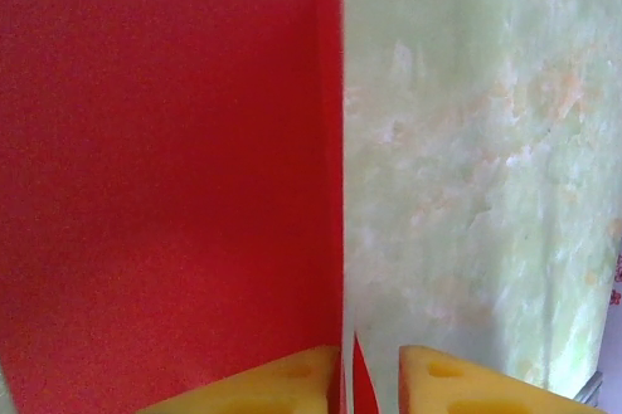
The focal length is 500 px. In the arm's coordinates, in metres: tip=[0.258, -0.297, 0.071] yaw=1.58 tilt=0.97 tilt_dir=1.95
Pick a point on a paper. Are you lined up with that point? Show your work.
Paper: pixel (150, 198)
Going straight down, the gripper lands at: (203, 273)
Error right in the image ~ -0.012 m
Error up in the image ~ 0.022 m
Image right, in the arm's axes = (cos(yaw), sin(yaw)) = (cos(1.58), sin(1.58)) = (-0.009, 1.000)
Image up, in the arm's axes = (-sin(yaw), cos(yaw)) = (-1.000, -0.009)
Move = error right * image right + error up * image up = -0.012 * (-0.009, 1.000) + 0.022 * (-1.000, -0.009) = (-0.022, -0.012) m
Target = tip + move = (0.258, -0.297) + (-0.022, -0.012) = (0.236, -0.309) m
Length of the move = sqrt((-0.022)**2 + (-0.012)**2) = 0.025 m
Lined up (within 0.02 m)? 0.025 >= 0.02, so no
